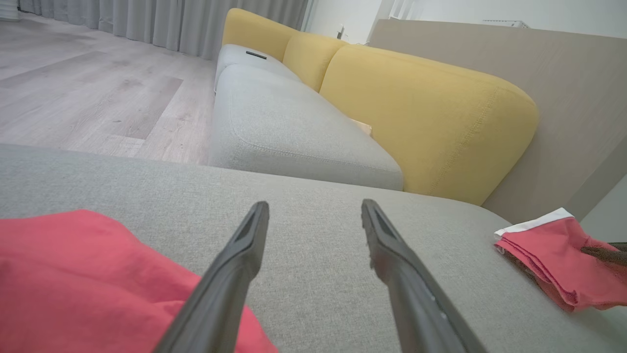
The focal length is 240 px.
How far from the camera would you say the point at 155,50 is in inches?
101.53

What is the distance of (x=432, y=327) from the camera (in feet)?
0.185

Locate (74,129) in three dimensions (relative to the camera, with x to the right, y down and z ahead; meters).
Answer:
(-0.957, -0.233, 0.914)

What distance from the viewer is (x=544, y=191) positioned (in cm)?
71.9

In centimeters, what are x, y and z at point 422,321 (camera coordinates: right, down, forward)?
(2.7, 3.3, 5.8)

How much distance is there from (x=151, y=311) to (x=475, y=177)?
0.871 m

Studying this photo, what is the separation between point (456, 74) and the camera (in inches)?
29.01

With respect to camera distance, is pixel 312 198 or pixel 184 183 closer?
pixel 184 183

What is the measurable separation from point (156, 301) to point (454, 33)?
1.436 m

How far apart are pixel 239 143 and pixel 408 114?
0.602 meters

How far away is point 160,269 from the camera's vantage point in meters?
0.145

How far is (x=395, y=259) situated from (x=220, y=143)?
1.968ft

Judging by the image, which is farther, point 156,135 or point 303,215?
point 156,135

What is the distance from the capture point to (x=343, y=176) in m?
0.652

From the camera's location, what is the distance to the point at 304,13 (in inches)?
124.06

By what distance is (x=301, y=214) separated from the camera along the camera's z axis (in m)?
0.302

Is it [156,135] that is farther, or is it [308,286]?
[156,135]
